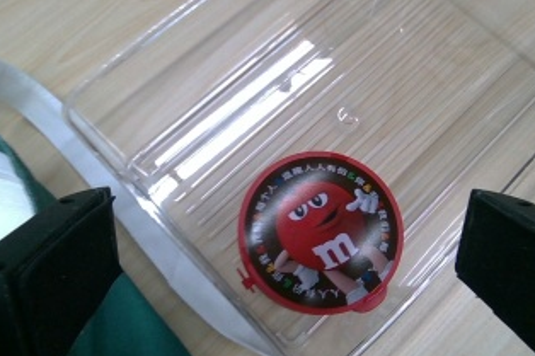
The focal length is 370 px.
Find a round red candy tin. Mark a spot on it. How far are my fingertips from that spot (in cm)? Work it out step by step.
Where the fingertips would meet: at (293, 209), depth ≈ 11.2 cm
Round red candy tin: at (319, 223), depth ≈ 14.1 cm
Forward = object depth - fingertip depth = 14.1 - 11.2 = 2.9 cm
Right of the fingertips ≈ 1.2 cm
Down from the fingertips ≈ 0.6 cm
Distance = sqrt(forward^2 + right^2 + down^2) = sqrt(2.9^2 + 1.2^2 + 0.6^2) = 3.2 cm
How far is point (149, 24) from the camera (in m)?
0.261
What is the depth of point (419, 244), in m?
0.223
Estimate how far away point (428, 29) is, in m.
0.261
